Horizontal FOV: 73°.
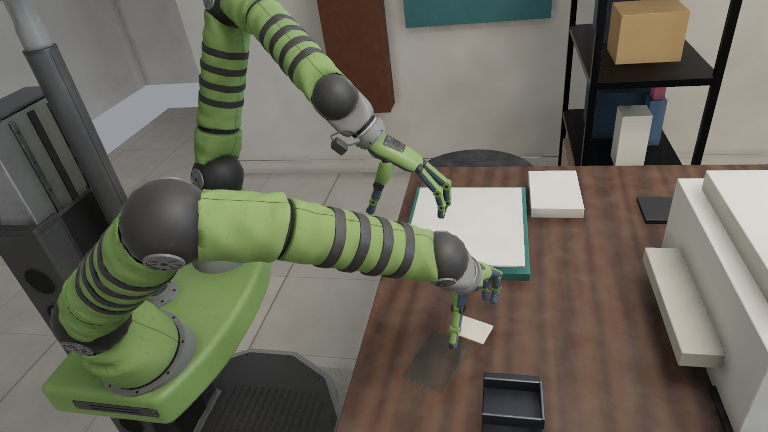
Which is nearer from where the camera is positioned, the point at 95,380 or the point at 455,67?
the point at 95,380

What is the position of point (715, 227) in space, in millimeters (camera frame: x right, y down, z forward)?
(552, 19, 859)

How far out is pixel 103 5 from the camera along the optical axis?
4642 millimetres

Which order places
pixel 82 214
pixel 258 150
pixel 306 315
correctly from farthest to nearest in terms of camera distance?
pixel 258 150 > pixel 306 315 > pixel 82 214

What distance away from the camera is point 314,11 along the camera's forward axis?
2681 mm

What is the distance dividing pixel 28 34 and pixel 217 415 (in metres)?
1.11

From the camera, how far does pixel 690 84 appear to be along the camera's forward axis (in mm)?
1619

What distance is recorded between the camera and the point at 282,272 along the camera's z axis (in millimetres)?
2453

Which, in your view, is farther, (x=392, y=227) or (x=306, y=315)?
(x=306, y=315)

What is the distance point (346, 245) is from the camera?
2.075 feet

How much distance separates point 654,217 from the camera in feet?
3.85

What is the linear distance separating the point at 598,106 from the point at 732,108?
3.230ft

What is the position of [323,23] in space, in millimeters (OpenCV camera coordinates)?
(-299, -950, 2546)

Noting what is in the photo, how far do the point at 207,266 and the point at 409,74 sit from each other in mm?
1874

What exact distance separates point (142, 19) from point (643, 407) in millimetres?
5263

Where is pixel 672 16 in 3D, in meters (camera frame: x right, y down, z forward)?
(0.910, -0.629, 1.628)

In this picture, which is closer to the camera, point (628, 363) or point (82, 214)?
point (628, 363)

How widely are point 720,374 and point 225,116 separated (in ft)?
3.43

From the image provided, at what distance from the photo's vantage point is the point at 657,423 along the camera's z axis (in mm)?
777

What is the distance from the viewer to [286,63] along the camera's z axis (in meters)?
0.92

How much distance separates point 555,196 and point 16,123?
113.3 centimetres

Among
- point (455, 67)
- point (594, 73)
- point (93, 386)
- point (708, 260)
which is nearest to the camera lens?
point (708, 260)

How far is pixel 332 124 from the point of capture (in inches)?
35.73
